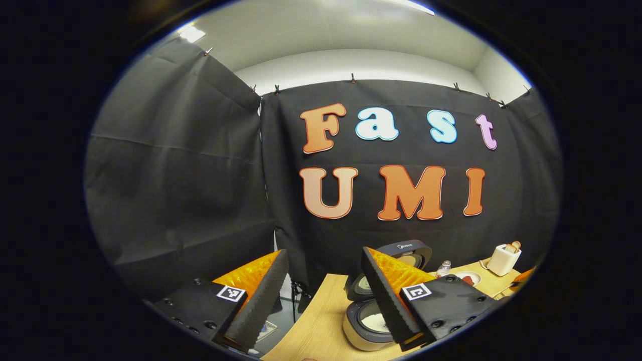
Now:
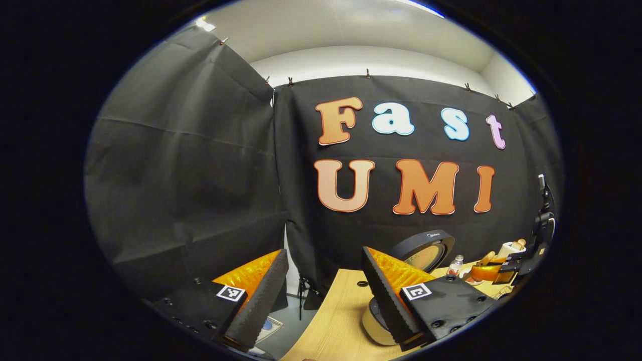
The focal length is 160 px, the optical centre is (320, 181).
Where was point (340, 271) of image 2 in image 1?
[328, 275]
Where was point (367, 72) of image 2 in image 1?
[352, 77]
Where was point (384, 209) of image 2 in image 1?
[369, 215]
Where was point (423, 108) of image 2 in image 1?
[408, 111]
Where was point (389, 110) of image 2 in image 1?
[373, 115]
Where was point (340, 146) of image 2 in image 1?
[324, 153]
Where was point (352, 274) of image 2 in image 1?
[339, 278]
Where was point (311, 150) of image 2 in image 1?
[297, 158]
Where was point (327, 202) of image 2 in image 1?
[313, 209]
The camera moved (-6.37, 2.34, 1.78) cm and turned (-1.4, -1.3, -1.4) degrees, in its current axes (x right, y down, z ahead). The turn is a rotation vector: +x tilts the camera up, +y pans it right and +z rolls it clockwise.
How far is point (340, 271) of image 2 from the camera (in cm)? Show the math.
In image 1: (328, 275)
Lens distortion: too large to triangulate
Depth by eye ~ 77.9 cm
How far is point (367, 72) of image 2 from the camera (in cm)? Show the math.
In image 1: (352, 77)
Lens distortion: too large to triangulate
Depth by eye ~ 80.9 cm
